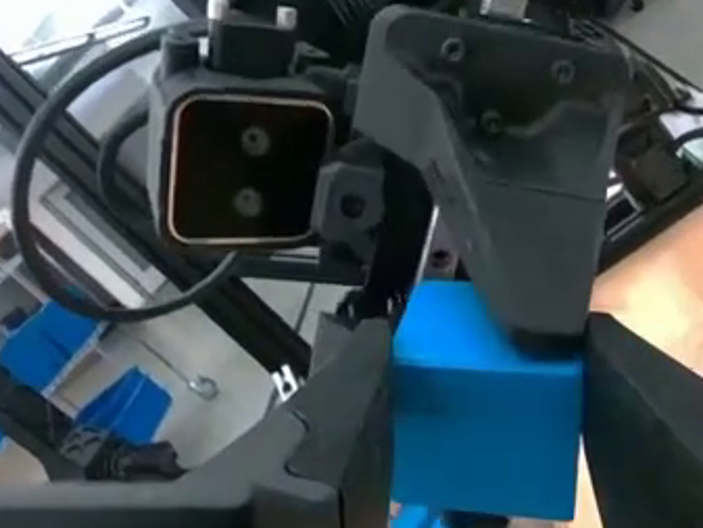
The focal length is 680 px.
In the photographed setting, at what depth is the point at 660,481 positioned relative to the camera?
0.232 feet

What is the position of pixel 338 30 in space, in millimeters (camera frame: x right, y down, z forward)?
(-4, -75, 214)

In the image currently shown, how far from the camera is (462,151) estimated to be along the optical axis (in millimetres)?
128

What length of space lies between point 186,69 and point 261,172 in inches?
1.30

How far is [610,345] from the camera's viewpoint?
0.299 ft

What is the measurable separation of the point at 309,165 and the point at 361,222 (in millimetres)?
22

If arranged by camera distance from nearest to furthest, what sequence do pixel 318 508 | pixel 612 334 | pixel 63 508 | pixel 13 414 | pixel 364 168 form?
pixel 63 508 < pixel 318 508 < pixel 612 334 < pixel 364 168 < pixel 13 414

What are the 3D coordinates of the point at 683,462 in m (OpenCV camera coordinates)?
(0.033, 0.020, 0.065)

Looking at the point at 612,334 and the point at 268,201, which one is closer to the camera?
the point at 612,334

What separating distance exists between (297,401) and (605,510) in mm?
44

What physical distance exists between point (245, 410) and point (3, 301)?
4.807 ft

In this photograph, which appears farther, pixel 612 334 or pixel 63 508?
pixel 612 334

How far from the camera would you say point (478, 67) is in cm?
14.0

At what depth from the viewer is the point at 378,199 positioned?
18.5 cm

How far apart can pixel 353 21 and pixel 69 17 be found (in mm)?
4241

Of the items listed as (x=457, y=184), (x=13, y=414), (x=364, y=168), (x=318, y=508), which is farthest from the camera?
(x=13, y=414)

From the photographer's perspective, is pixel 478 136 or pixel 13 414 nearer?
pixel 478 136

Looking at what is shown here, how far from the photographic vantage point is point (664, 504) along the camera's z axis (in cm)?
7.0

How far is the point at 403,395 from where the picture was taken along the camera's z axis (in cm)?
10.5

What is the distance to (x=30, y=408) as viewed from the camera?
0.659 m

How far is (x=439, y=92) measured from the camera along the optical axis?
0.451 ft

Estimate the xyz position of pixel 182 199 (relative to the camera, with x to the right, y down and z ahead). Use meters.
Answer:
(-0.044, -0.017, 0.183)

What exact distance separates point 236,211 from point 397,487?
0.333ft
